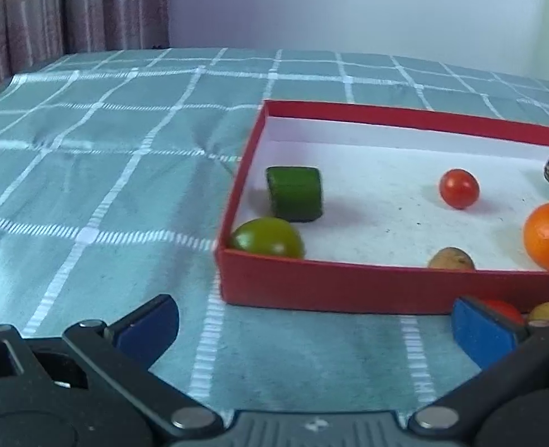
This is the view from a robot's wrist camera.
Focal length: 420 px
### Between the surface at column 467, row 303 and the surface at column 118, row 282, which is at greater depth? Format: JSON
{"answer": "surface at column 118, row 282"}

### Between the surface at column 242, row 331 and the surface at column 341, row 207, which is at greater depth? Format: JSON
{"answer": "surface at column 341, row 207"}

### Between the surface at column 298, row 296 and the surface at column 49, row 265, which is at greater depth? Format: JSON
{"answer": "surface at column 49, row 265"}

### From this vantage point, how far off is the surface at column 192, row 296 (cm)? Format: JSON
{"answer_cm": 20}

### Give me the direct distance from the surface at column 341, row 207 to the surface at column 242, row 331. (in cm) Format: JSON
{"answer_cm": 11}

